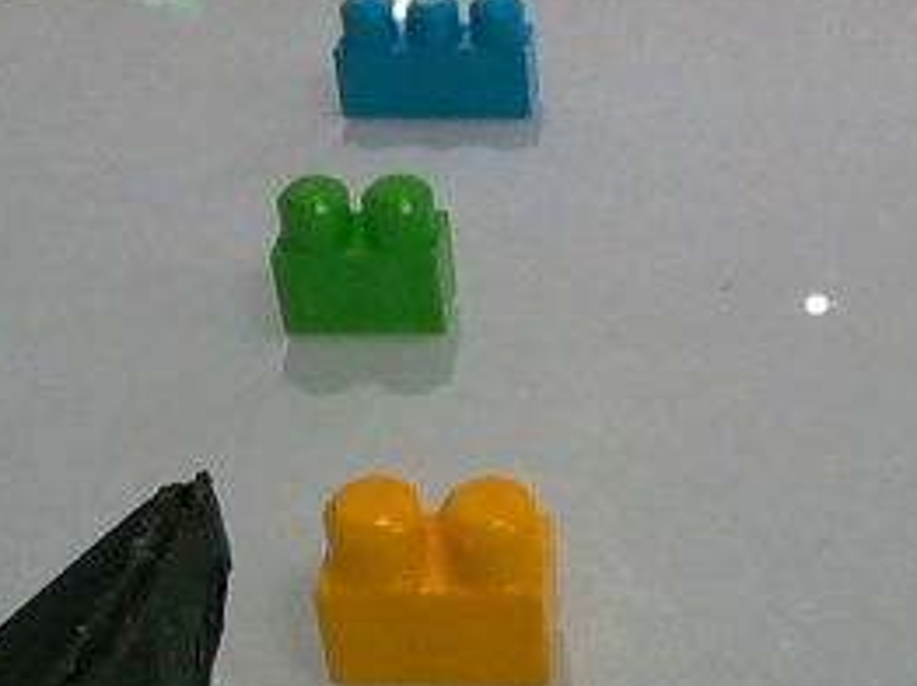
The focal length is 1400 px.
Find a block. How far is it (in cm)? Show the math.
Location: (428, 600)
Endpoints: (316, 582), (554, 582)
Span in the image = 554 - 316 = 238 px
True span ≈ 6.7 cm
Depth = focal length × true span / span in the image = 1400 × 6.7 / 238 = 39.4 cm
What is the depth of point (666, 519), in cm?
46.1
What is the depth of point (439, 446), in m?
0.498
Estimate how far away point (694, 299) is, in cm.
57.0
